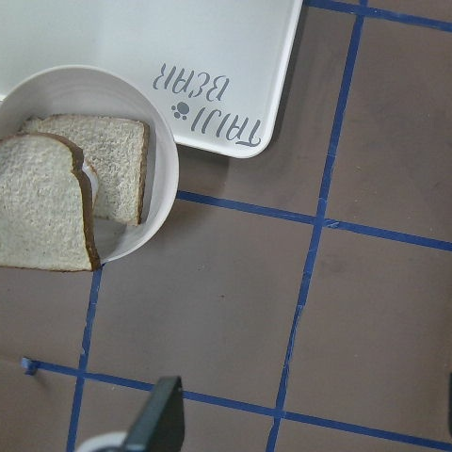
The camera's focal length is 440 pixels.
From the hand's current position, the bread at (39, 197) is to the left.
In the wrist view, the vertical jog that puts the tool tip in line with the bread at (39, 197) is 0.06 meters up.
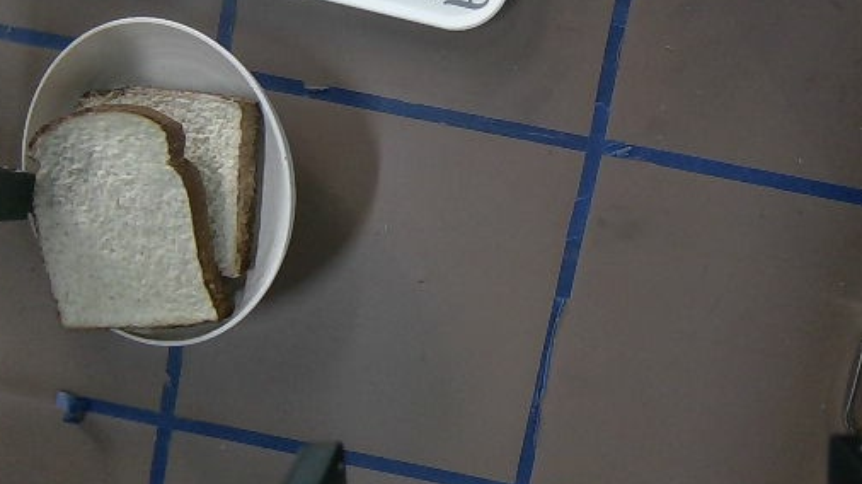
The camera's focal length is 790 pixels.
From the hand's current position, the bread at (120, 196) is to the left.
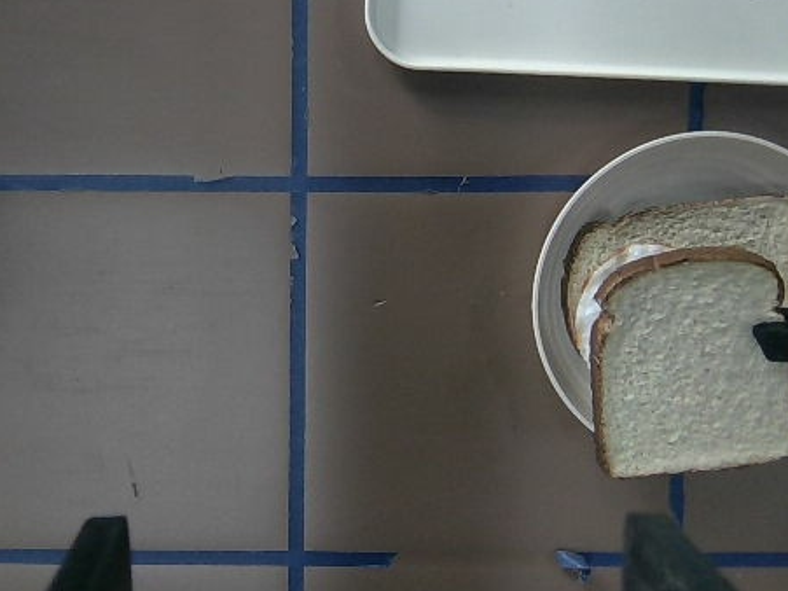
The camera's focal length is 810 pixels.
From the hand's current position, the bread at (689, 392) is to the right.
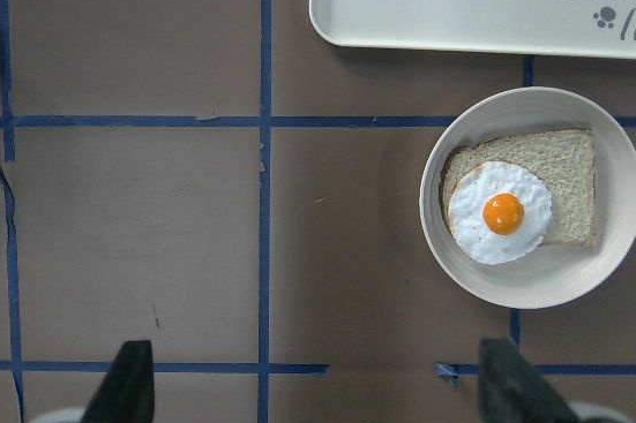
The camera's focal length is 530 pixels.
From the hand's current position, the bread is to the right.
